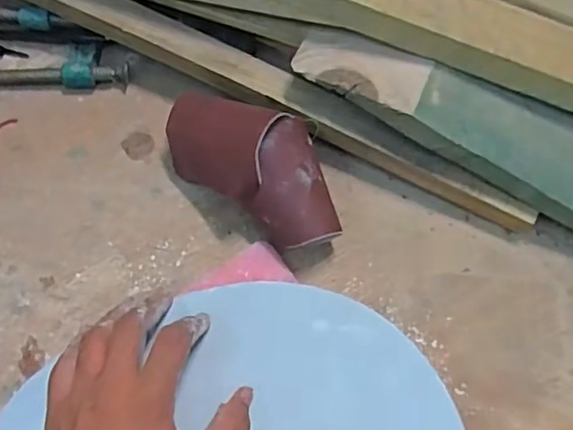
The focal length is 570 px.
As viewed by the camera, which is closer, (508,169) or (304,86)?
(508,169)

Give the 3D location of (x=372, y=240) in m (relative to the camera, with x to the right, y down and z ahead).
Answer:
(0.072, 0.022, 0.482)

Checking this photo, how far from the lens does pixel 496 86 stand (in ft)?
1.501

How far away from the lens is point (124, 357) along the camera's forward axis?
349 millimetres

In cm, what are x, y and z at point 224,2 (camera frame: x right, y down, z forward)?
(-4.9, -16.7, 45.2)

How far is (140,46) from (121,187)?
0.125 m

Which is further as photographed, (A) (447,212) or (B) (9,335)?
(A) (447,212)

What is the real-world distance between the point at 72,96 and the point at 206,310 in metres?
0.253

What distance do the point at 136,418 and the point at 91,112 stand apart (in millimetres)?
296

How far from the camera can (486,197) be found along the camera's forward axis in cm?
46.1

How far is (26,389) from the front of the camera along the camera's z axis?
0.387 metres

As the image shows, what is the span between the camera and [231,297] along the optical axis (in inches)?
16.13

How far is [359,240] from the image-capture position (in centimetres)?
48.1

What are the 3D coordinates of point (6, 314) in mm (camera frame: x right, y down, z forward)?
(-220, 78, 451)

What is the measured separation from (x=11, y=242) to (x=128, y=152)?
122 millimetres

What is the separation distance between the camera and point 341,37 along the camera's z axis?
1.501 ft

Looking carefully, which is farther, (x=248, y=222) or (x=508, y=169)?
(x=248, y=222)

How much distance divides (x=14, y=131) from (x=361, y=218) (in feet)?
1.041

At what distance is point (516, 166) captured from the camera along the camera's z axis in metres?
0.436

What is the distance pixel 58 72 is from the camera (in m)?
0.517

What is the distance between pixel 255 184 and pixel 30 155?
215 millimetres
